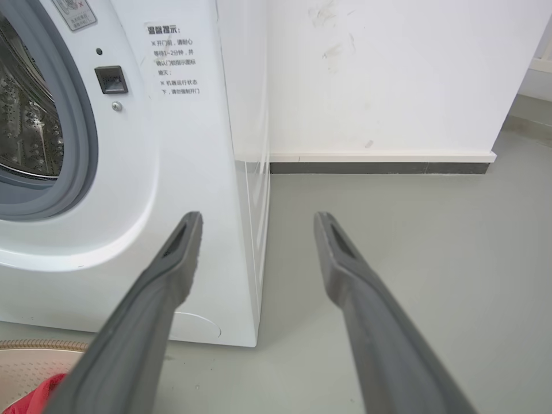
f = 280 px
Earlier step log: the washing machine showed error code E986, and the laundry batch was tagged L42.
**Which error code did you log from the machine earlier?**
The error code logged earlier was E986.

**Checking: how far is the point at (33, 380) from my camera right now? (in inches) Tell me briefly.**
16.8 in.

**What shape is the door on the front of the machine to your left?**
Round

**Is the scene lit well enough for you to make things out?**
Yes, the scene is brightly lit and the main objects are easy to make out.

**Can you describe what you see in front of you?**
A white front-loading washing machine stands on the left of a plain grey floor, with a scuffed white wall behind it. At the bottom left is part of a pale pinkish basket with something red in it. My two grey gripper fingers reach in from the bottom of the view.

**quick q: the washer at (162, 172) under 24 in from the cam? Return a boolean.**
true

